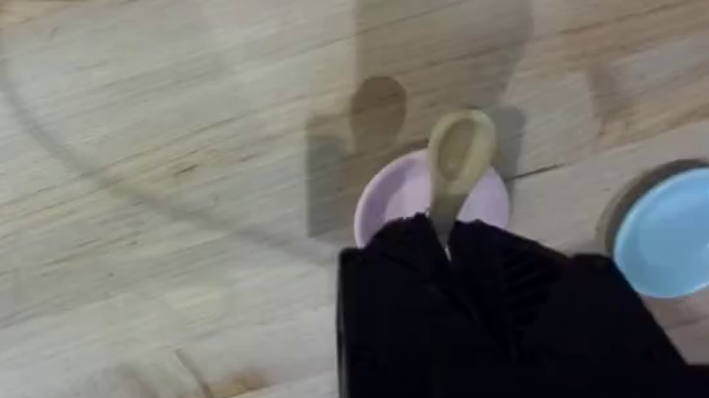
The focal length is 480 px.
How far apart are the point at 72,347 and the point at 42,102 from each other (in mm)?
138

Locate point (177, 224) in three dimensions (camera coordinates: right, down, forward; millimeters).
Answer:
(-90, 13, 241)

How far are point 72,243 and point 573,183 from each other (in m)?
0.261

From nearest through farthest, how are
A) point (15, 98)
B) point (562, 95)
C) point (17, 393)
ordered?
point (15, 98) → point (562, 95) → point (17, 393)

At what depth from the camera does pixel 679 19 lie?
23.1 centimetres

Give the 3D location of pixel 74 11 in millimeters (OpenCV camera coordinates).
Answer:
(-117, -79, 196)

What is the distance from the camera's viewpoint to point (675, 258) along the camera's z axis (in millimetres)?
283

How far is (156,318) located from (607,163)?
0.255 m

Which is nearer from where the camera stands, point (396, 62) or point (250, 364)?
point (396, 62)

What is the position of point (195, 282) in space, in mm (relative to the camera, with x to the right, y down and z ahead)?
(-86, 45, 256)

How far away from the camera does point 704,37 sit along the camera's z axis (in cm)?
23.6

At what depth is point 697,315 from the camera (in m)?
0.309

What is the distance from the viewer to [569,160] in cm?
25.4

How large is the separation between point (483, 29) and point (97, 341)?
0.259 metres

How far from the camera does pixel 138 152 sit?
22.4 centimetres

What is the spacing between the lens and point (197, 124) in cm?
22.2

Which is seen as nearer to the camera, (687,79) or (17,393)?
(687,79)

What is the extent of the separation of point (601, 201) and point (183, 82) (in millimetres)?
223

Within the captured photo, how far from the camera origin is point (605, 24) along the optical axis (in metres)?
0.227

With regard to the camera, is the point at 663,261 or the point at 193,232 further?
the point at 663,261

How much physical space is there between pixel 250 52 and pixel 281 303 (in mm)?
136

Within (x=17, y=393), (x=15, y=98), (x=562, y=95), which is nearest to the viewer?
(x=15, y=98)

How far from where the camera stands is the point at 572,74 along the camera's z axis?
235mm
